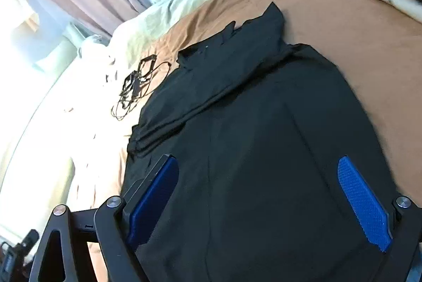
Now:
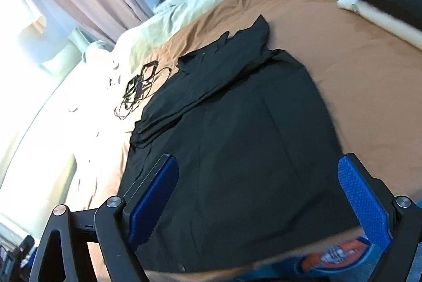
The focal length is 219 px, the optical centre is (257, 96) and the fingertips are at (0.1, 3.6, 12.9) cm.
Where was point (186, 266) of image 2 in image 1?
out of view
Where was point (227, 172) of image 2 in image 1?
[247, 200]
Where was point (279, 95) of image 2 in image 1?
[308, 102]
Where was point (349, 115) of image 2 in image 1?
[396, 131]
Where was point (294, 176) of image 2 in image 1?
[332, 204]
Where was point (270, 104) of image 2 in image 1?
[297, 114]
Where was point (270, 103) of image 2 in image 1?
[297, 112]
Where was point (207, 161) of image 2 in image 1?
[219, 182]
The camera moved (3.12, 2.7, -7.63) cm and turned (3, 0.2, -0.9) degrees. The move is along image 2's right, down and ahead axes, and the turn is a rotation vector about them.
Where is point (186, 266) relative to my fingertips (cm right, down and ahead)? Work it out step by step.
Match in image 1: out of view, so can't triangulate
Depth ≈ 23.7 cm
Right of the camera ≈ -10.5 cm
Down from the camera ≈ 25.1 cm
From the fingertips = (right, down, depth) - fingertips = (-10.5, 25.1, 23.7) - (0.1, 3.6, 12.9) = (-10.6, 21.5, 10.8) cm
Between the fingers? no
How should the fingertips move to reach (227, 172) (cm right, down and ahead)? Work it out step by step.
Match in image 1: (247, 200)
Lens distortion: too large to triangulate
Depth ≈ 32.2 cm
Right of the camera ≈ -4.7 cm
Down from the camera ≈ 11.8 cm
From the fingertips = (right, down, depth) - fingertips = (-4.7, 11.8, 32.2) - (0.1, 3.6, 12.9) = (-4.8, 8.2, 19.3) cm
Between the fingers? no
